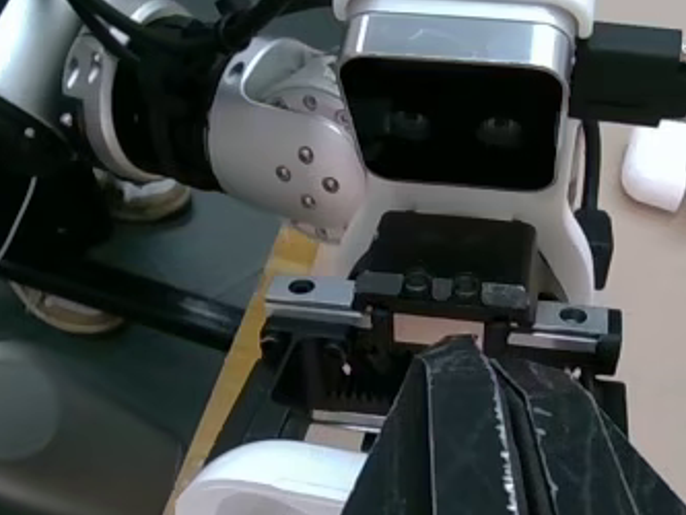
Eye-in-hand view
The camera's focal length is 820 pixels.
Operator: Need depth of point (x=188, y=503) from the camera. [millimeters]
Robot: 133
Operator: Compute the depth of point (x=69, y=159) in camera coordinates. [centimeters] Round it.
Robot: 33
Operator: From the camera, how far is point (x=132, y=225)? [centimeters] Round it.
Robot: 125
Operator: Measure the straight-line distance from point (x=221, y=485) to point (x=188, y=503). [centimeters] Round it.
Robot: 1
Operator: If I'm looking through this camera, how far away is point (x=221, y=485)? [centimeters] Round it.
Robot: 13
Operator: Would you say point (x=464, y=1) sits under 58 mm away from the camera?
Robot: No
